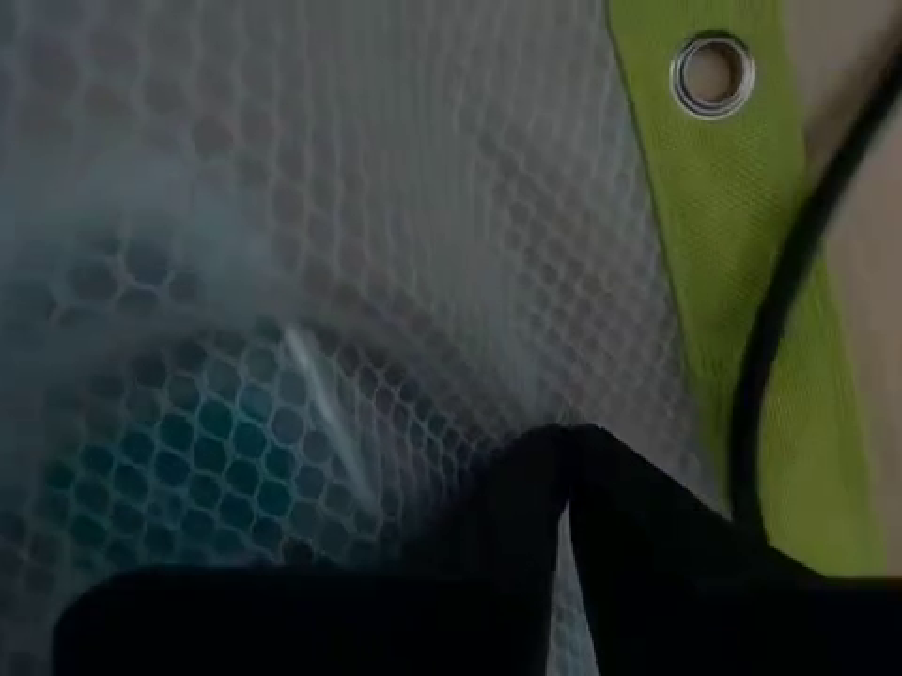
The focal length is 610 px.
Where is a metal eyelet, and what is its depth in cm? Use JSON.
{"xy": [724, 46], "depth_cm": 10.8}
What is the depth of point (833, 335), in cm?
11.9
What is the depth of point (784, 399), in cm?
12.0
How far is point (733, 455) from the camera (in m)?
0.12
